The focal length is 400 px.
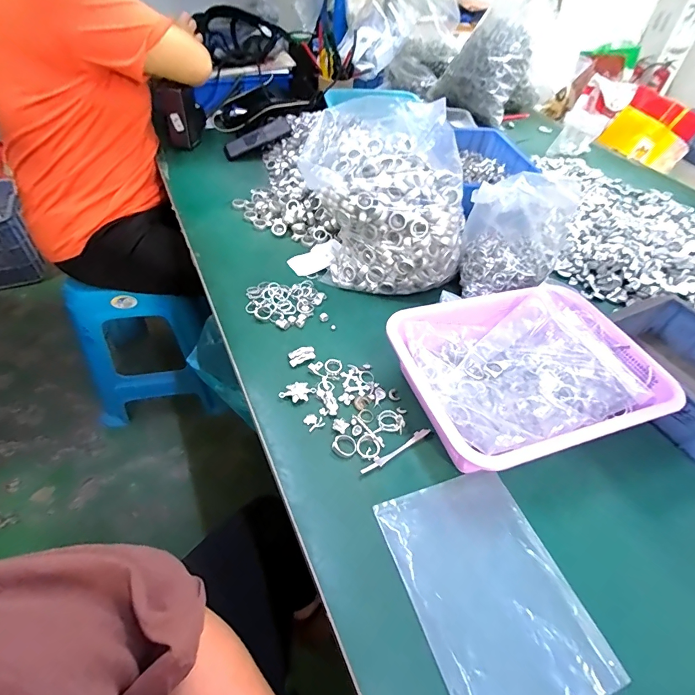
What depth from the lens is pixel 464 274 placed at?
637 millimetres

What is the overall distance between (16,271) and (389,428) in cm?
179.2

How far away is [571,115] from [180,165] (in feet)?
3.360

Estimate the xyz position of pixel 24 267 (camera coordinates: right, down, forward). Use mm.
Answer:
(-1274, -315, 1587)

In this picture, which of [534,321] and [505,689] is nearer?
[505,689]

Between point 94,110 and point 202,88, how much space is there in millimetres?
334

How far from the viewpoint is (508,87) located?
3.701ft

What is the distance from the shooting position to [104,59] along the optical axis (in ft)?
2.415

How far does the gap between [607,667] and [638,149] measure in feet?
6.447

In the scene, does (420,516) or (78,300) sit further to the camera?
(78,300)

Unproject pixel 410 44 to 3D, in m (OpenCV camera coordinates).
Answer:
(0.202, -0.971, 1.288)

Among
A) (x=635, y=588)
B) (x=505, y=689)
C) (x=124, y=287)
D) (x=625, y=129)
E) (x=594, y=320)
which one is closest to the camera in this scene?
(x=505, y=689)

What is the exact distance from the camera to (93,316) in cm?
100.1

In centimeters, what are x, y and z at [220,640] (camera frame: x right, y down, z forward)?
(-9.7, 22.5, 30.9)

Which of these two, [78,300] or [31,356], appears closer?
[78,300]

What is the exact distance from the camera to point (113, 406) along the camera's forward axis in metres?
1.182

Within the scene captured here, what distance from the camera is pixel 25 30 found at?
66.9 cm

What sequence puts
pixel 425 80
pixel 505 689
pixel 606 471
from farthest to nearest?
pixel 425 80 > pixel 606 471 > pixel 505 689

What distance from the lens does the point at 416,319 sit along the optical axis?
506mm

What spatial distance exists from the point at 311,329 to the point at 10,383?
1281mm

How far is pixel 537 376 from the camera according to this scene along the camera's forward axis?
0.491 metres

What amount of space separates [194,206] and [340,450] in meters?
0.579

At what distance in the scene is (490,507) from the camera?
0.421m
